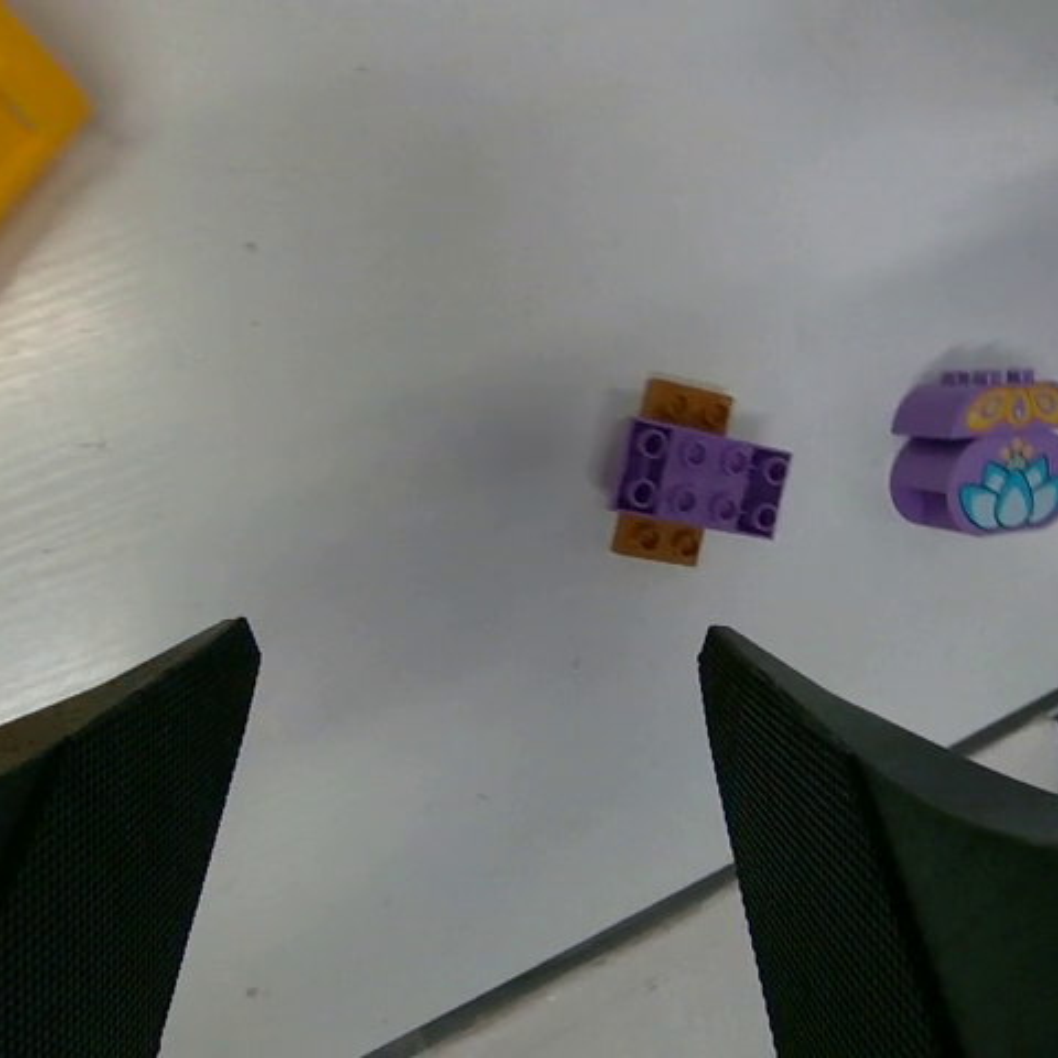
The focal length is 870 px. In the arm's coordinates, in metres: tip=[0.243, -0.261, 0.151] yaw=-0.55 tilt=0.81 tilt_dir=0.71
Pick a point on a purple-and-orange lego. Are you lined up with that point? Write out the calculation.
Purple-and-orange lego: at (697, 472)
Spot straight below the gripper: (361, 536)
Offset right in the picture ≈ 0.108 m
Offset up in the picture ≈ 0.023 m
Picture right, in the arm's axes = (cos(yaw), sin(yaw)) = (cos(-0.55), sin(-0.55)) = (0.853, -0.523)
Picture up, in the arm's axes = (-sin(yaw), cos(yaw)) = (0.523, 0.853)
Move = offset right × picture right + offset up × picture up = 0.108 × (0.853, -0.523) + 0.023 × (0.523, 0.853) = (0.104, -0.037) m
Goal = tip + move = (0.243, -0.261) + (0.104, -0.037) = (0.347, -0.298) m
Distance to move = √(0.104² + (-0.037)²) = 0.110 m
Lined up (within 0.02 m)? 0.110 ≥ 0.02, so no
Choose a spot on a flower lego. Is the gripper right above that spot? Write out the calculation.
Flower lego: at (986, 452)
Spot straight below the gripper: (361, 536)
Offset right in the picture ≈ 0.222 m
Offset up in the picture ≈ 0.030 m
Picture right, in the arm's axes = (cos(yaw), sin(yaw)) = (cos(-0.55), sin(-0.55)) = (0.853, -0.523)
Picture up, in the arm's axes = (-sin(yaw), cos(yaw)) = (0.523, 0.853)
Move = offset right × picture right + offset up × picture up = 0.222 × (0.853, -0.523) + 0.030 × (0.523, 0.853) = (0.205, -0.091) m
Goal = tip + move = (0.243, -0.261) + (0.205, -0.091) = (0.448, -0.352) m
Distance to move = √(0.205² + (-0.091)²) = 0.224 m
Lined up (within 0.02 m)? 0.224 ≥ 0.02, so no
